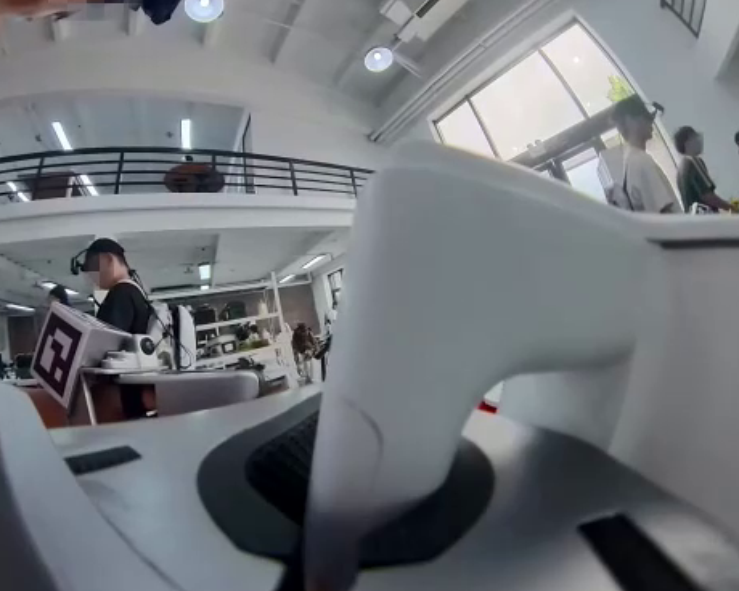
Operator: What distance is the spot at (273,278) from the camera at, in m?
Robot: ~2.702 meters
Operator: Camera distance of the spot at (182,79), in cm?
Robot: ~211.7 centimeters
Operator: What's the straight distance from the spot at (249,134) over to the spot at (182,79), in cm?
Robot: ~142.1 centimeters
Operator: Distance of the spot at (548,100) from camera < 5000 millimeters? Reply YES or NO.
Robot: YES
